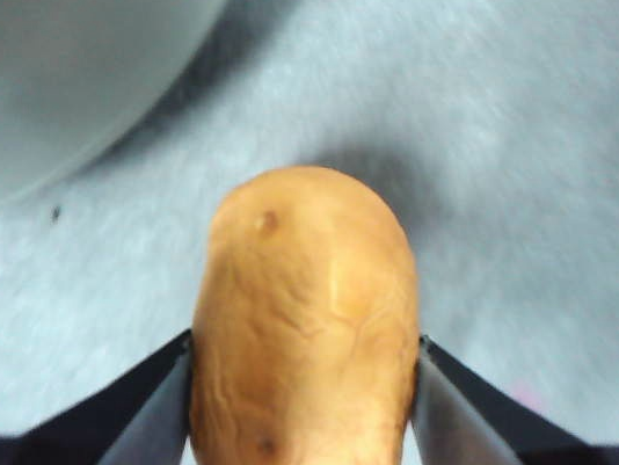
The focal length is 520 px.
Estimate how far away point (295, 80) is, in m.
0.16
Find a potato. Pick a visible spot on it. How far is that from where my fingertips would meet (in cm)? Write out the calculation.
Where the fingertips would meet: pixel (309, 342), depth: about 13.4 cm
Potato: pixel (306, 324), depth: about 9.6 cm
Forward = object depth - fingertip depth = 9.6 - 13.4 = -3.8 cm
Right of the fingertips: about 0.0 cm
Down from the fingertips: about -1.1 cm
Distance = sqrt(forward^2 + right^2 + down^2) = sqrt((-3.8)^2 + 0.0^2 + (-1.1)^2) = 4.0 cm
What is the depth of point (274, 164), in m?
0.17
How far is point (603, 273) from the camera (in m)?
0.15
